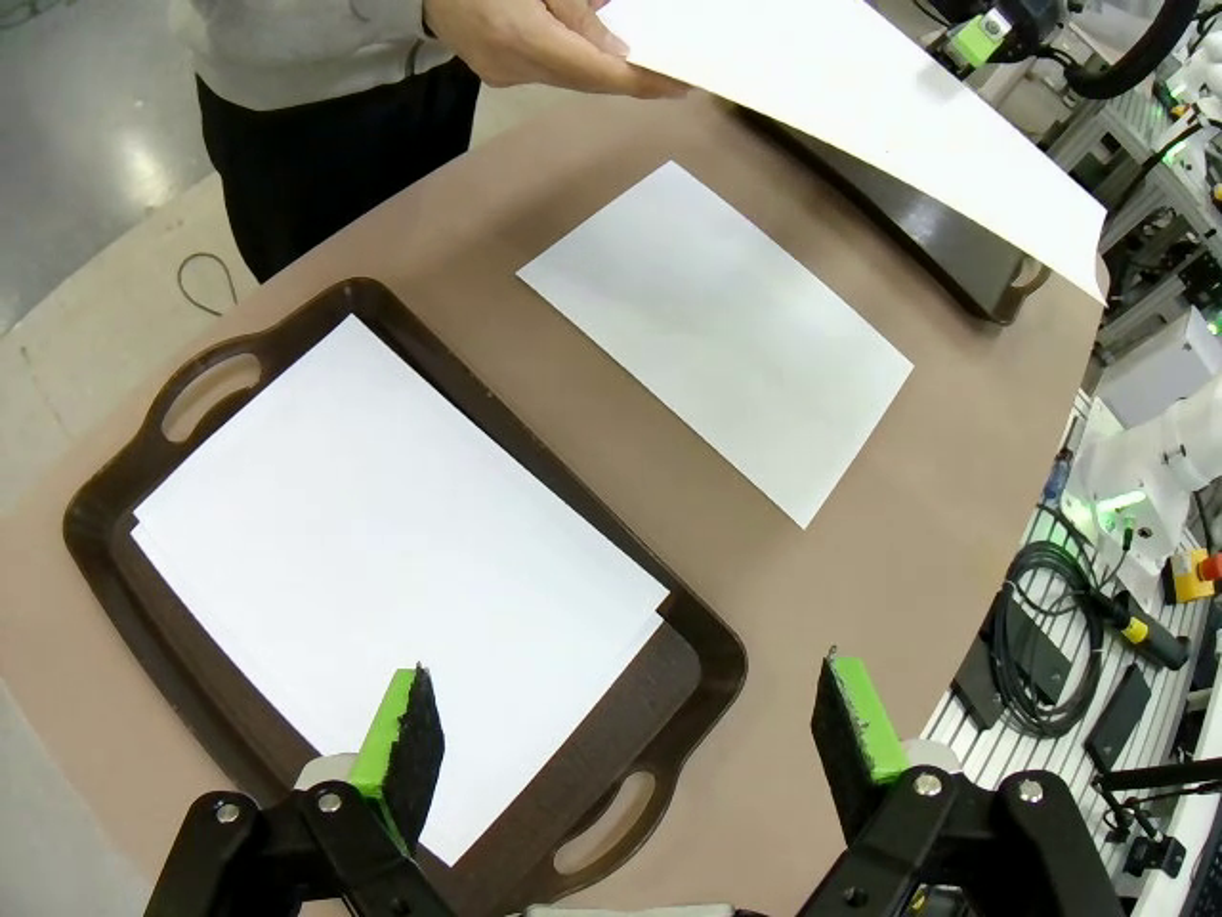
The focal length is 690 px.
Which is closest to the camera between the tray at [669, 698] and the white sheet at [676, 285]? the tray
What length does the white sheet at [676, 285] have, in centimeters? 29.4 centimeters
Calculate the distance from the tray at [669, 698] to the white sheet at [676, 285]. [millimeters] 323 millimeters
